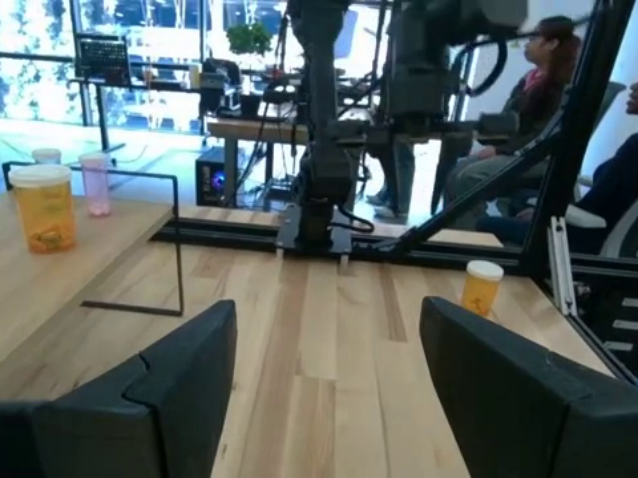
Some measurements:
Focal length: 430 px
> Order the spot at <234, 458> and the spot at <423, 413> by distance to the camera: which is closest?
the spot at <234, 458>
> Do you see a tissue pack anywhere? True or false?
false
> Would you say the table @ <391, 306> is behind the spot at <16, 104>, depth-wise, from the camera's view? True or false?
false
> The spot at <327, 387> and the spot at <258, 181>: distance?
about 2.673 m
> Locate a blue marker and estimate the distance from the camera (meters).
I don't see the blue marker anywhere in the frame.
